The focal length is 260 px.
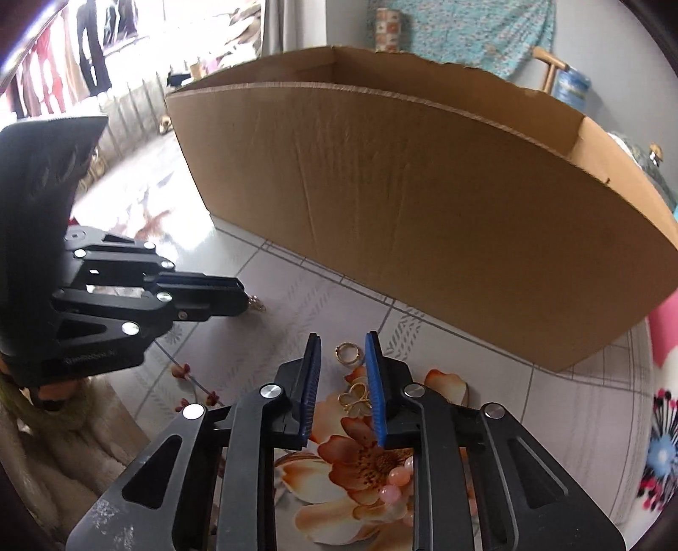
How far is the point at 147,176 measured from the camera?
46.46 inches

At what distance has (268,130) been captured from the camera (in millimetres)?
95

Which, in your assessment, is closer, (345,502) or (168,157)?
(345,502)

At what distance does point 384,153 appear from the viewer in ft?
0.259

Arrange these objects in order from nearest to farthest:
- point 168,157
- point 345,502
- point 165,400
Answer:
point 345,502, point 165,400, point 168,157

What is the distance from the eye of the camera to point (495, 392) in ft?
0.382

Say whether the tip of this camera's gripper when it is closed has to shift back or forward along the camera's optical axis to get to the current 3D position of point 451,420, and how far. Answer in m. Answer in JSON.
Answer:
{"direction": "back", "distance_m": 0.065}

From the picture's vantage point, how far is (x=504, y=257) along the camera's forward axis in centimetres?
8.4

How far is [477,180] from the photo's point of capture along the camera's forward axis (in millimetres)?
68

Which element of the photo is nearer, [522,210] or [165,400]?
[522,210]

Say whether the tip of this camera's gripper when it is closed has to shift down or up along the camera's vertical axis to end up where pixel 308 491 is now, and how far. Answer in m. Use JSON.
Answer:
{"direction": "down", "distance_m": 0.064}

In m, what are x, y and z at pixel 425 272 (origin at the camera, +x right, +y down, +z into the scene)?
(0.036, -0.003, 0.116)

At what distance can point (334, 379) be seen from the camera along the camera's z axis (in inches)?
4.95

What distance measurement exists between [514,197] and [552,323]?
0.226 ft

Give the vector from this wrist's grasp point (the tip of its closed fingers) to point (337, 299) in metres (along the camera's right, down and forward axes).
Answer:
(-0.007, -0.024, 0.024)

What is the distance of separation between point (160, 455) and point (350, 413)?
9.0 cm

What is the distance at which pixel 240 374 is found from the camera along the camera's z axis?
0.413 feet

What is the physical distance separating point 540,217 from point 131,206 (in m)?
0.357

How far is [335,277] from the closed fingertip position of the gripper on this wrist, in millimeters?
50

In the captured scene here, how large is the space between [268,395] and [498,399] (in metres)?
0.119

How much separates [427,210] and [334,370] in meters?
0.090

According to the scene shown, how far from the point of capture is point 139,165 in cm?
132.1

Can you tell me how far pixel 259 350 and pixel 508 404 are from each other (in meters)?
0.143

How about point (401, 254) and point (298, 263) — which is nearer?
point (401, 254)

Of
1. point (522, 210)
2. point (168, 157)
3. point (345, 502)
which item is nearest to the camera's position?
point (522, 210)

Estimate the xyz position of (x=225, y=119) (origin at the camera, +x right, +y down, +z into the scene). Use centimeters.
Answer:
(-6.0, -7.8, 10.0)

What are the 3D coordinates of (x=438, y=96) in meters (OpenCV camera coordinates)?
(0.096, -0.192, 0.213)
